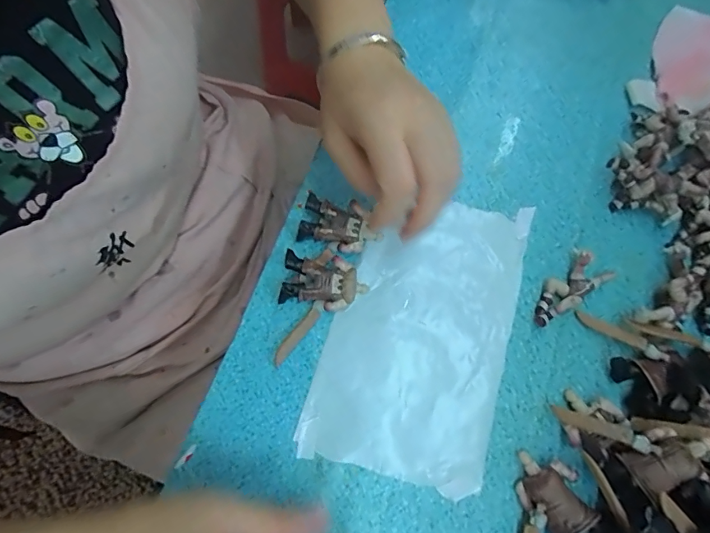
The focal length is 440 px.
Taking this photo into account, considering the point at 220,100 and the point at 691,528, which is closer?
the point at 691,528

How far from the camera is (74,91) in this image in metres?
0.23

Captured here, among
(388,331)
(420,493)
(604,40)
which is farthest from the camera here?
(604,40)

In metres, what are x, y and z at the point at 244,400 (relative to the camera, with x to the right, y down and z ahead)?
(-0.073, 0.089, 0.289)

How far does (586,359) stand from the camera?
297 millimetres

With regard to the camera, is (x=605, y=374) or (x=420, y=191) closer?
(x=420, y=191)

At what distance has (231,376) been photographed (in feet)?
0.97

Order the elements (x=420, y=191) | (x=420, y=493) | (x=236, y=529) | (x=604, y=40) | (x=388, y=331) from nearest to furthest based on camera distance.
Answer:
(x=236, y=529)
(x=420, y=191)
(x=420, y=493)
(x=388, y=331)
(x=604, y=40)

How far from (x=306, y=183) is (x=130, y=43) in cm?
14.7

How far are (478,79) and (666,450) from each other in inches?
11.80

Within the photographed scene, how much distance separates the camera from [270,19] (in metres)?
1.02

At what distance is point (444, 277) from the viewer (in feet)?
1.05

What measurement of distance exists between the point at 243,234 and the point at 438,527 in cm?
29.7

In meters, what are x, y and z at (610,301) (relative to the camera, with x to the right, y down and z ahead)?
(0.182, 0.025, 0.312)

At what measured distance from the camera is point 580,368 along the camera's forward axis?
295 mm

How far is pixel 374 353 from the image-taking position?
30.1cm

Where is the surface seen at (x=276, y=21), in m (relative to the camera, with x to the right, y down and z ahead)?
(-0.183, -0.575, 1.024)

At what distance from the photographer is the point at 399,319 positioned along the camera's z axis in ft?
1.02

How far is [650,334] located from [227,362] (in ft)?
0.93

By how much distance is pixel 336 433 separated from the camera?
0.28 m

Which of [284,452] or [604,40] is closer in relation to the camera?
[284,452]

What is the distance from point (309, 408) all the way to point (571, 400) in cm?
17.0

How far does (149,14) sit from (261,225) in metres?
0.23
